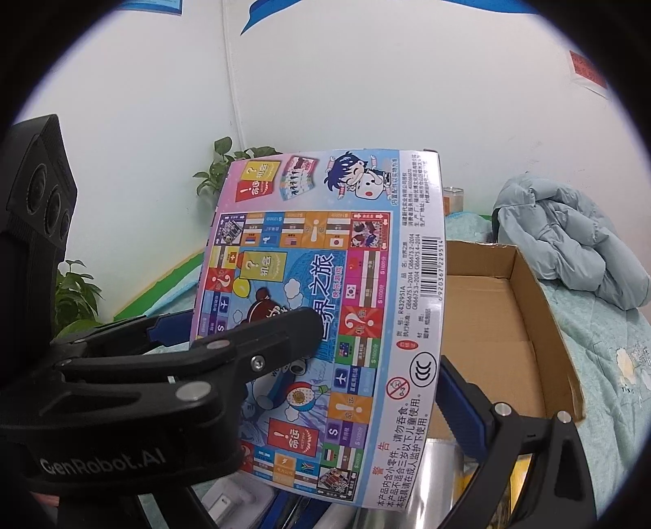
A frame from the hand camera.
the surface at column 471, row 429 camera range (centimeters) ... 6.5
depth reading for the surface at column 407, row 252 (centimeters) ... 10.2
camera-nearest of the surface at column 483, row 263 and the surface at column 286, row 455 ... surface at column 286, row 455
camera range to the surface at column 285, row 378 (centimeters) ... 10.4
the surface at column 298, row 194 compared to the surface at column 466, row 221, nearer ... surface at column 298, row 194
